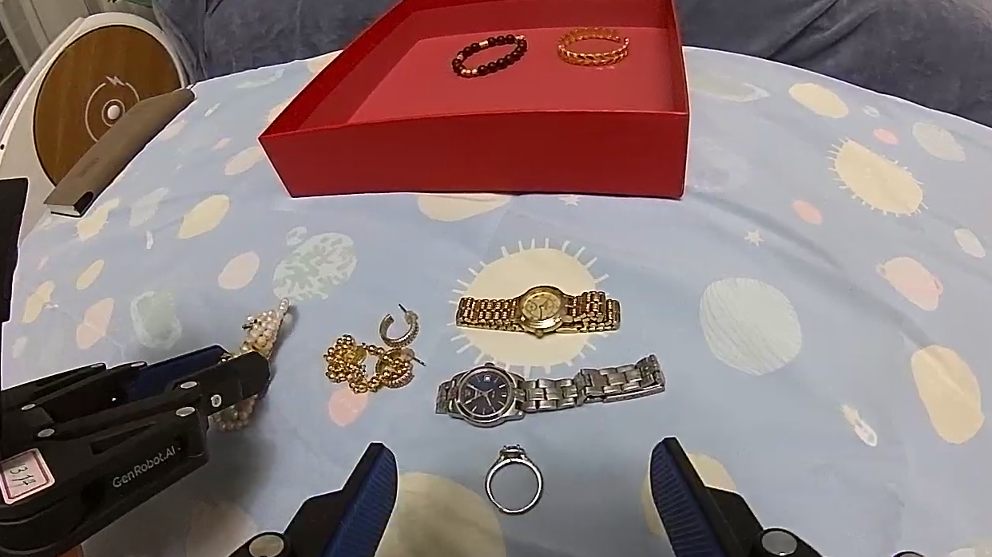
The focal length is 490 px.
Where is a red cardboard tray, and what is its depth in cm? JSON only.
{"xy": [610, 136], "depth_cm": 21.0}
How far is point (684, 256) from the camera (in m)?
0.21
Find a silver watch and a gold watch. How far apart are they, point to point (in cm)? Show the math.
Silver watch: at (486, 396), depth ≈ 18.3 cm
Gold watch: at (544, 309), depth ≈ 20.4 cm
Difference in the image plane ≈ 4.0 cm
Depth difference = 20.4 - 18.3 = 2.1 cm
Straight-line distance = √(difference in the image plane² + depth difference²) = √(4.0² + 2.1²) = 4.5 cm
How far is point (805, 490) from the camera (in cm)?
14.5
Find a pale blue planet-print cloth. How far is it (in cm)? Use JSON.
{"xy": [899, 323], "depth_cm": 17.6}
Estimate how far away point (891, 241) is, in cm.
20.3
